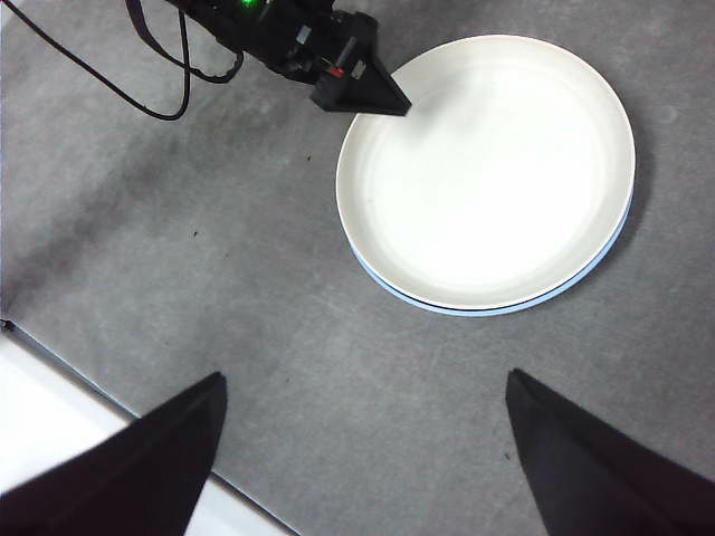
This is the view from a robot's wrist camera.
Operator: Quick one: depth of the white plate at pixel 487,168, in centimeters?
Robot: 37.9 centimeters
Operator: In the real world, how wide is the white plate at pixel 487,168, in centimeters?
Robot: 20.9 centimeters
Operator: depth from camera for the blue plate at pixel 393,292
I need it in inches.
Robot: 14.0 inches
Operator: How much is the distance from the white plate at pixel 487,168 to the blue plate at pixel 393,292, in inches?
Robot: 4.7 inches
